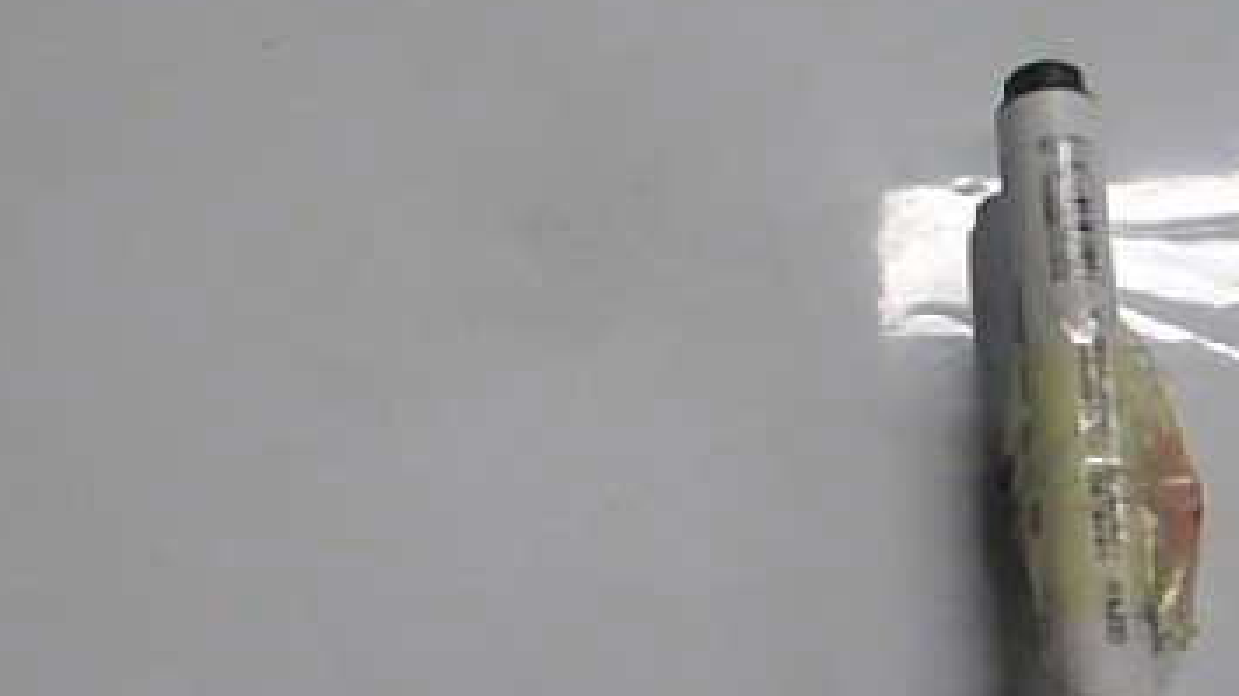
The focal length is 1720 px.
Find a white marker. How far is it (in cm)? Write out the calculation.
Pixel: (1093, 494)
Opposite edges: (999, 508), (1191, 454)
Span in pixels = √((1191 − 999)² + (508 − 454)²) = 199 px
Actual span ≈ 3.0 cm
Distance from the camera = focal length × actual span ÷ span in pixels = 1720 × 3.0 ÷ 199 = 25.9 cm
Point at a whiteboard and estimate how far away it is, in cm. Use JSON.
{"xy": [225, 302], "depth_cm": 29.3}
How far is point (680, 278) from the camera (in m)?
0.291
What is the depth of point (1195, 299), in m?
0.285
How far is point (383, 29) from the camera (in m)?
0.311
